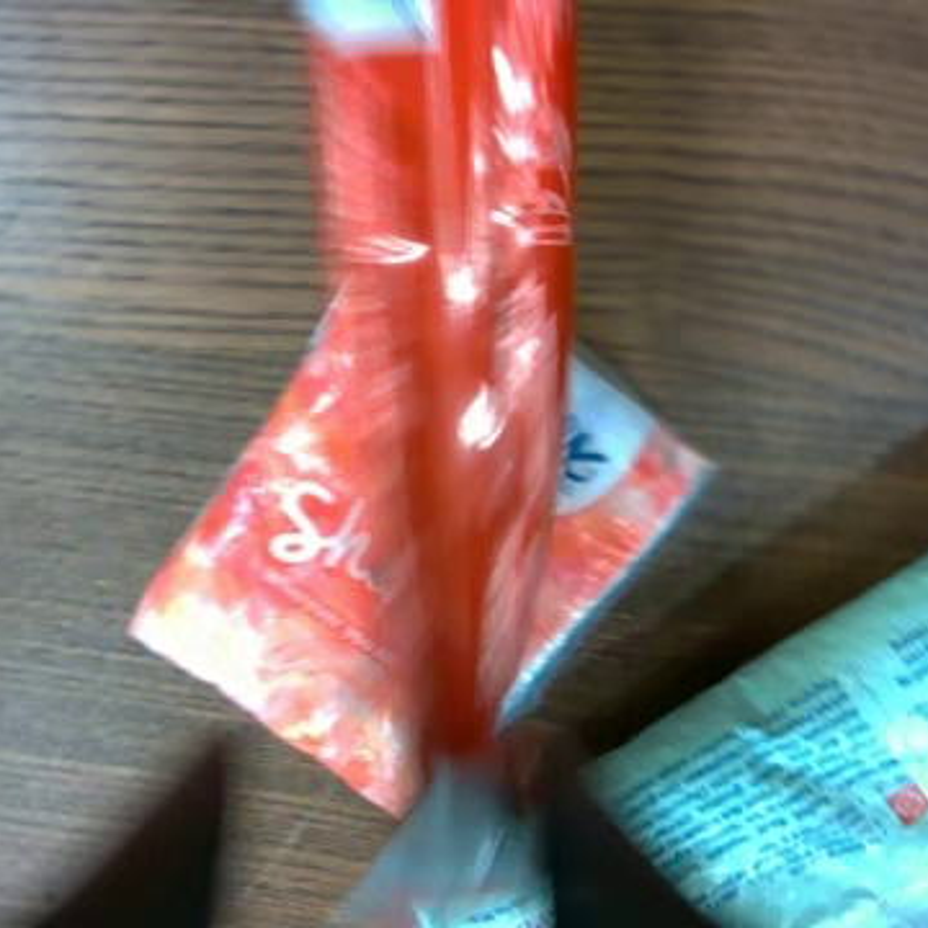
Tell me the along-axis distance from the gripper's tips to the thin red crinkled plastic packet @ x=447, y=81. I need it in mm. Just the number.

21

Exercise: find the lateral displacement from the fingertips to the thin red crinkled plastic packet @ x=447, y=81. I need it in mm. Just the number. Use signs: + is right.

+6

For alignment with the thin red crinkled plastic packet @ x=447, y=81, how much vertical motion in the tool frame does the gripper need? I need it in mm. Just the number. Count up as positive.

+71

